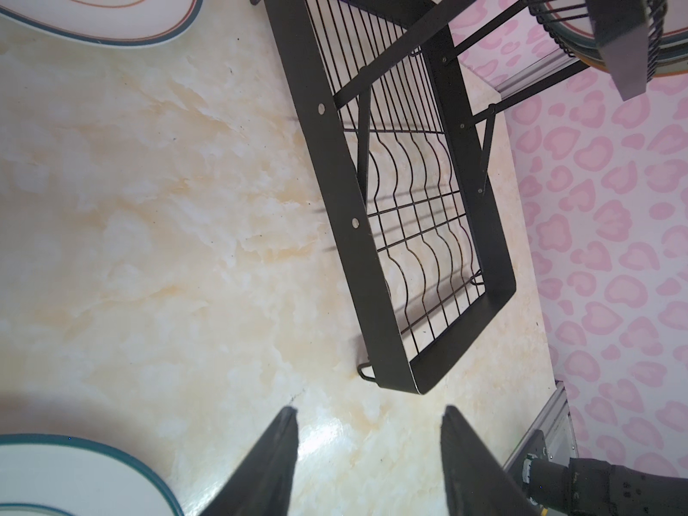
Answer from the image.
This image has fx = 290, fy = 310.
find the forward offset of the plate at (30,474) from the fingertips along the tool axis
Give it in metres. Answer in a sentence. It's 0.024 meters.
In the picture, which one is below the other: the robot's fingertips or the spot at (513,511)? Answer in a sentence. In the picture, the spot at (513,511) is below the robot's fingertips.
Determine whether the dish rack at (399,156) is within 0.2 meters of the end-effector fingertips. No.
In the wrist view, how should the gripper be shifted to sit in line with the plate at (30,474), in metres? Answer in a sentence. That's 0.167 meters to the left and 0.067 meters down.
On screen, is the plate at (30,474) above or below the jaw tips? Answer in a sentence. In the picture, the plate at (30,474) is below the jaw tips.
